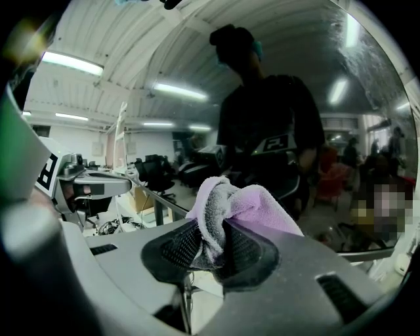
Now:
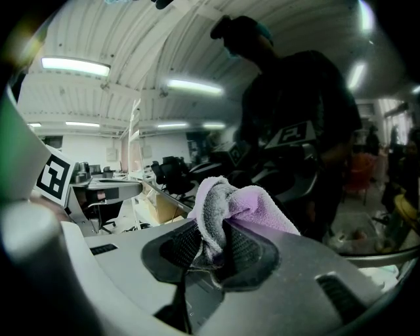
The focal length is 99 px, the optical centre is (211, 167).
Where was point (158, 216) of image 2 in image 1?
[136, 206]
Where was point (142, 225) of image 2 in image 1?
[123, 218]
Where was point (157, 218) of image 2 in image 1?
[135, 208]
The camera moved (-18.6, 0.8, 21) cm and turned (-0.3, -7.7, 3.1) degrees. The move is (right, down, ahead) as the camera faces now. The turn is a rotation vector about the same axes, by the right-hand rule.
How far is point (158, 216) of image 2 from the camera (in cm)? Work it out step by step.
Match in image 1: (136, 206)
Lens distortion: too large to triangulate
Estimated depth ≈ 74.6 cm
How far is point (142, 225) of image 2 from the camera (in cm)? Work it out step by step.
Match in image 1: (123, 218)
Lens distortion: too large to triangulate
Estimated depth ≈ 151.3 cm
